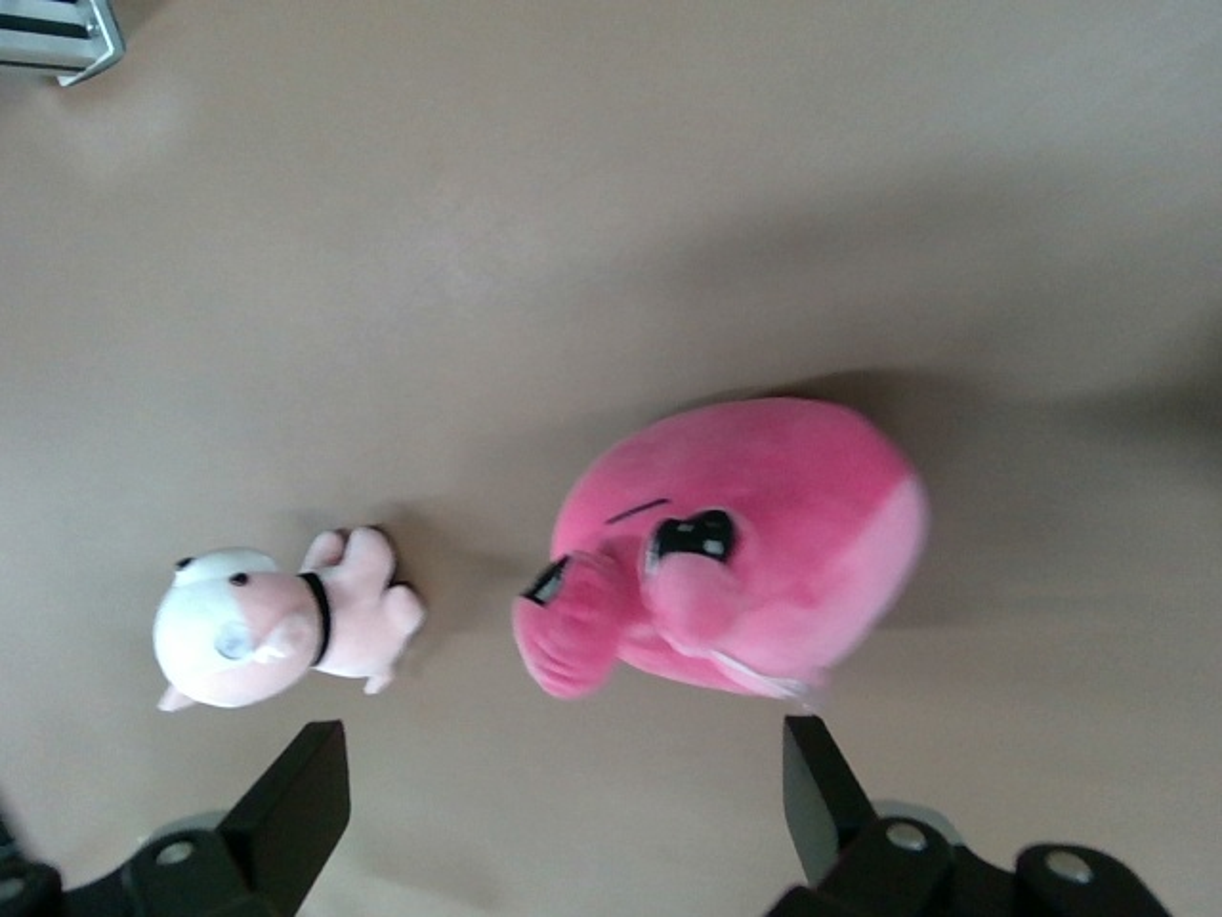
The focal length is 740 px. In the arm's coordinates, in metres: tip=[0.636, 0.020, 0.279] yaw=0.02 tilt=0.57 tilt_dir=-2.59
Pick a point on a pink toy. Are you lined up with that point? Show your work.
Pink toy: pixel (736, 545)
Where the gripper would land: (801, 447)
Error right in the picture ≈ -0.002 m
Error up in the picture ≈ -0.012 m
Picture right, in the arm's axes = (cos(yaw), sin(yaw)) = (cos(0.02), sin(0.02)) = (1.000, 0.020)
Picture up, in the arm's axes = (-sin(yaw), cos(yaw)) = (-0.020, 1.000)
Move = error right × picture right + error up × picture up = -0.002 × (1.000, 0.020) + (-0.012) × (-0.020, 1.000) = (-0.002, -0.012) m
Target = tip + move = (0.636, 0.020) + (-0.002, -0.012) = (0.634, 0.008) m
Length of the move = √((-0.002)² + (-0.012)²) = 0.012 m
Lined up (within 0.02 m)? 0.012 < 0.02, so yes
